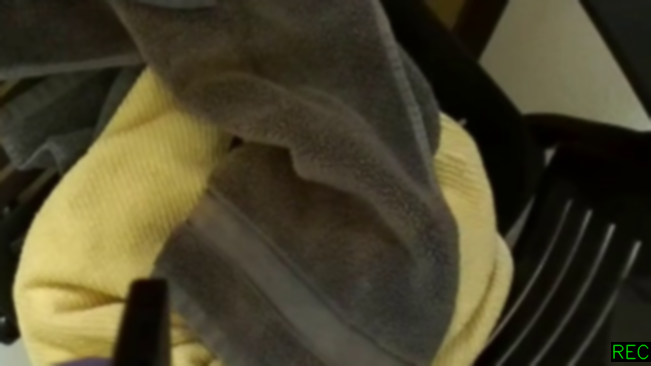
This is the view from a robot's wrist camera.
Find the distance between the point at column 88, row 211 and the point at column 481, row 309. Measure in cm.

31.7 centimeters

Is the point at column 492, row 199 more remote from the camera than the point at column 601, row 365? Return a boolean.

true

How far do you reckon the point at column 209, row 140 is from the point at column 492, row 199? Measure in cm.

23.6 centimeters

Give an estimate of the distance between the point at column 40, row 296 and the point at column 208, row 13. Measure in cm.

26.2 centimeters

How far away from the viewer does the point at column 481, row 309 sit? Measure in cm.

63.6 centimeters

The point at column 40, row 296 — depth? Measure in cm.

63.3 centimeters

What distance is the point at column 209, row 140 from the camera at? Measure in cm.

65.5 centimeters

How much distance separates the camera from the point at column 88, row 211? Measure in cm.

63.2 centimeters

